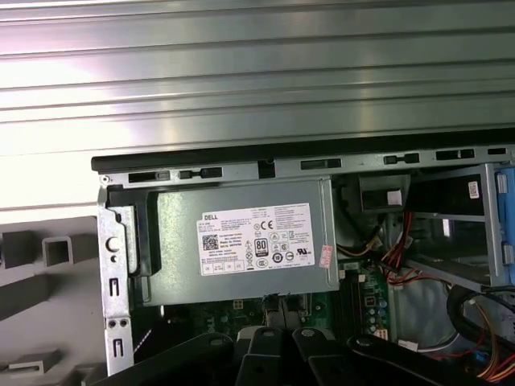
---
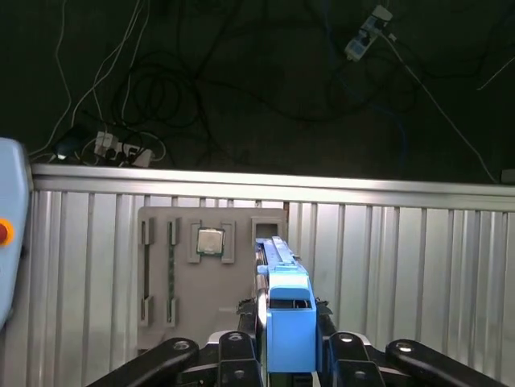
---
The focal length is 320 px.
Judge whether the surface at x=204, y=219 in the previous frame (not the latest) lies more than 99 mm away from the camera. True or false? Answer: true
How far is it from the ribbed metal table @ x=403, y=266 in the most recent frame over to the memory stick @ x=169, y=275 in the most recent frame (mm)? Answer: 328
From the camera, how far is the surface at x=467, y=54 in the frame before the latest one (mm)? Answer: 385
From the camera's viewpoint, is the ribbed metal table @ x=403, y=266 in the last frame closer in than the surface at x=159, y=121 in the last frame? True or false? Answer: true
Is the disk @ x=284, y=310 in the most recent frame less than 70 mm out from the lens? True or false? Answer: false
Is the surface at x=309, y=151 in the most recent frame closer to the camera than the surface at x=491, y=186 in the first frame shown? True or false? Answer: false
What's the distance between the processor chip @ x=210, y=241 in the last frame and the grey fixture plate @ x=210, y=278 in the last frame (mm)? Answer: 54
